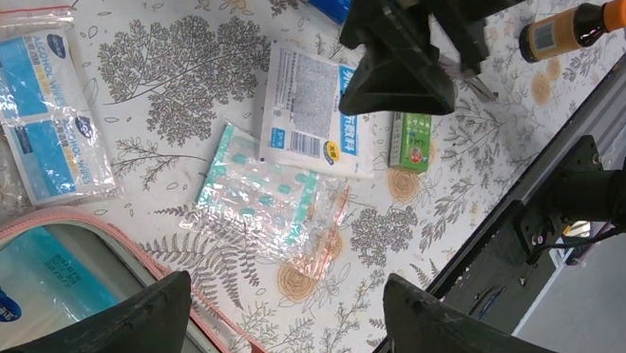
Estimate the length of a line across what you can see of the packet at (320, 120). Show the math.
Real span ≈ 9.2 cm
Edge pixels: (314, 171), (328, 60)
Span in the image = √((328 - 314)² + (171 - 60)²) = 112 px
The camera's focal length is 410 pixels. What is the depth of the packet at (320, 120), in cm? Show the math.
Depth = focal length · real span / span in the image = 410 · 9.2 / 112 = 33.7 cm
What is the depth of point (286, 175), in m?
0.333
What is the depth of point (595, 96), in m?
0.577
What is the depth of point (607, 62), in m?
0.582
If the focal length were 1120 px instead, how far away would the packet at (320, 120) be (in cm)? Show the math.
Depth = focal length · real span / span in the image = 1120 · 9.2 / 112 = 92.0 cm
